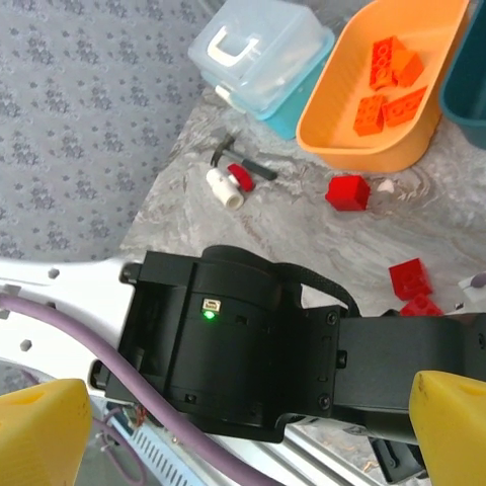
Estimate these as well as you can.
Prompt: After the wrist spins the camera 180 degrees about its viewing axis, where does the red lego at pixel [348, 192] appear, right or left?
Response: left

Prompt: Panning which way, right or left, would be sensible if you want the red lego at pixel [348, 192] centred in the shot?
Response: right

